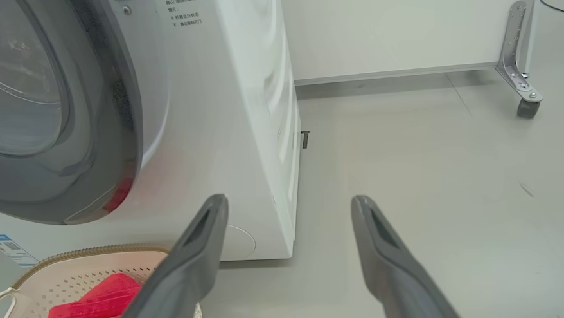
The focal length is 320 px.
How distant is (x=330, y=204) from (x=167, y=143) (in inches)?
14.87

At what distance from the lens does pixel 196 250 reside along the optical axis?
79 millimetres

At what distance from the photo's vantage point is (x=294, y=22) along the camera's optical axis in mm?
865

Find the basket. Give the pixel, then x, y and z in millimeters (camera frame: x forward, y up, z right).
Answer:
(78,257), at (478, -155, -321)

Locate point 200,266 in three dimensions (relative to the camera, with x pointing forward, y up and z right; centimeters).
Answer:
(7.8, -2.7, -2.1)

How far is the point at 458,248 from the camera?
527 millimetres

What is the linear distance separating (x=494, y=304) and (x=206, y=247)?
0.526 metres

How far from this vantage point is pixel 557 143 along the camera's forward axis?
0.682m

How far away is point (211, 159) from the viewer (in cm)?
39.9

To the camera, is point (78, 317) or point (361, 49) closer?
point (78, 317)

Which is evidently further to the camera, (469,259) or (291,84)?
(291,84)

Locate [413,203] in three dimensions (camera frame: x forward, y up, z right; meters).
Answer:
(0.621, -0.088, 0.259)

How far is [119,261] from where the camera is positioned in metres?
0.479

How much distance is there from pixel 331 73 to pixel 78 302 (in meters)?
0.815

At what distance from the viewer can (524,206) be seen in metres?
0.568

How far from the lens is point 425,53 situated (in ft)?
2.904

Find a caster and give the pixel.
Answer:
[520,99]

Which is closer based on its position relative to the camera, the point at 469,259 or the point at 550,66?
the point at 469,259

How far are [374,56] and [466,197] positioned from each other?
0.475 meters
